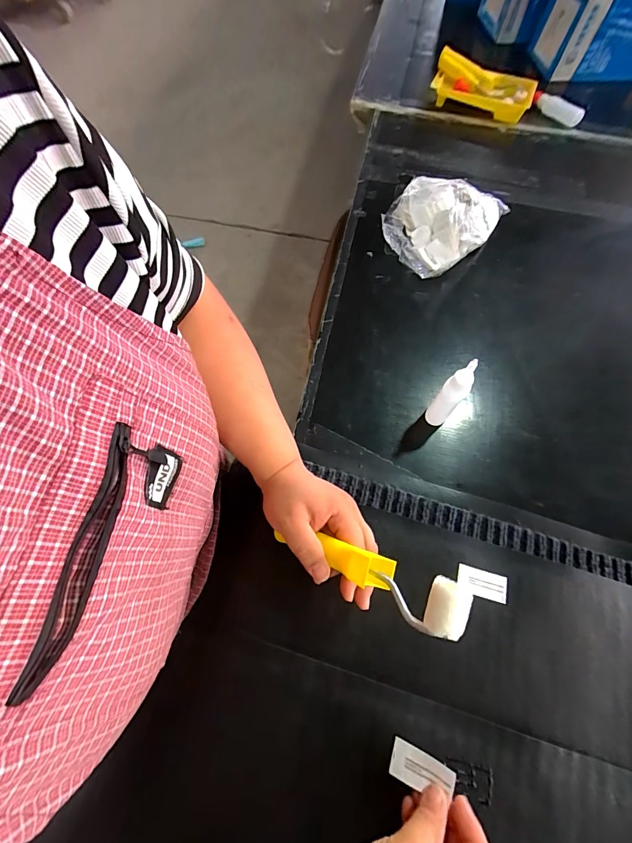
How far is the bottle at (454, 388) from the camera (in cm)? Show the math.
Opposite edges: (478, 360), (425, 421)
Actual size ≈ 9.1 cm
Size in the image = √((478 − 425)² + (421 − 360)²) = 81 px
Focal length ≈ 360 px
Distance from the camera = focal length × actual size / size in the image = 360 × 9.1 / 81 = 40.4 cm
